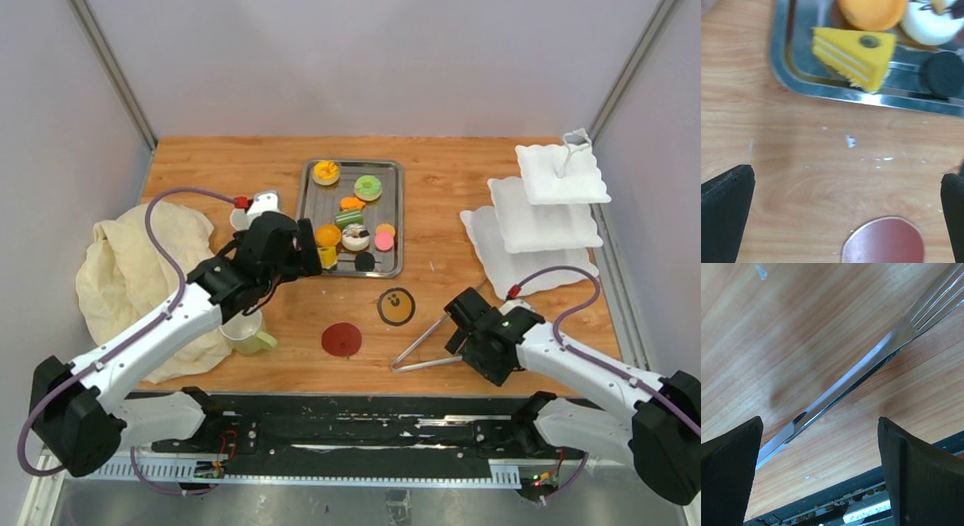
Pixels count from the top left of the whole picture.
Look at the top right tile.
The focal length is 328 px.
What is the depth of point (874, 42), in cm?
27.9
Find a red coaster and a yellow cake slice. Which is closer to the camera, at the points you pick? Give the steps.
Red coaster: pixel (882, 254), depth ~ 32.4 cm
Yellow cake slice: pixel (854, 50), depth ~ 27.2 cm
Compare the depths: 27.2 < 32.4
Answer: yellow cake slice
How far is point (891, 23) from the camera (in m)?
0.30
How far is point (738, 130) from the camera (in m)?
0.29
